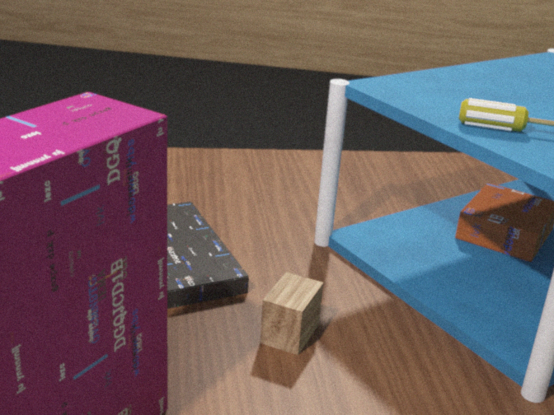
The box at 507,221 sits 68.5 cm from the camera.
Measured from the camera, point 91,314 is 39.4 cm away.
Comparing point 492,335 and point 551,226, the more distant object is point 551,226.
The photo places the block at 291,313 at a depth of 54.0 cm.
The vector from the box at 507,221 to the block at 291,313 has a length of 25.7 cm.
